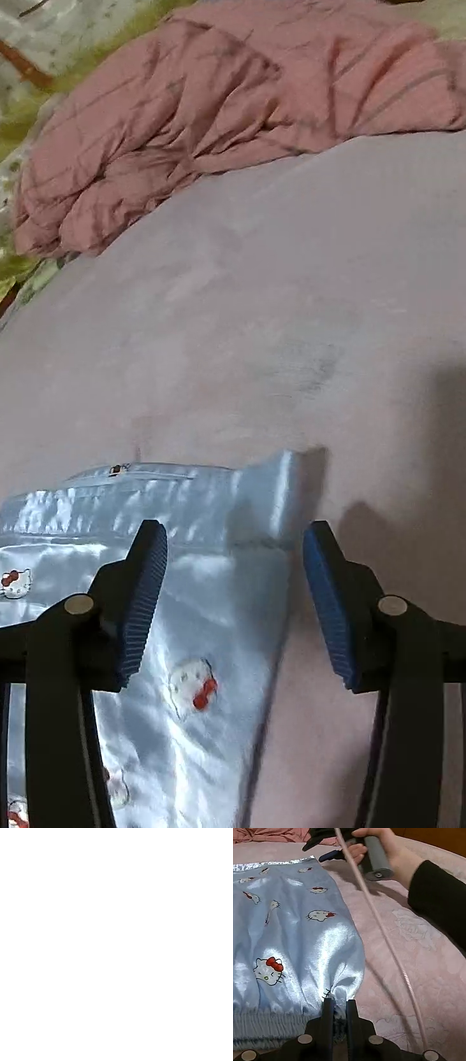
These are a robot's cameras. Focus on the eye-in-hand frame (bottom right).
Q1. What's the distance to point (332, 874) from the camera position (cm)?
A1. The range from the camera to point (332, 874) is 35.4 centimeters.

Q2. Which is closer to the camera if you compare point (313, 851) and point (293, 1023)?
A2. Depth-wise, of point (313, 851) and point (293, 1023), the nearer is point (293, 1023).

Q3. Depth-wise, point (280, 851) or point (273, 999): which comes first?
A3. In the depth comparison of point (280, 851) and point (273, 999), the closer one is point (273, 999).

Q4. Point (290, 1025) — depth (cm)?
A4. Relative to the camera, point (290, 1025) sits at a depth of 10.4 centimeters.

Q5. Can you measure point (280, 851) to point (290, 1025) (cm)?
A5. The real-world distance between point (280, 851) and point (290, 1025) is approximately 58.1 centimeters.

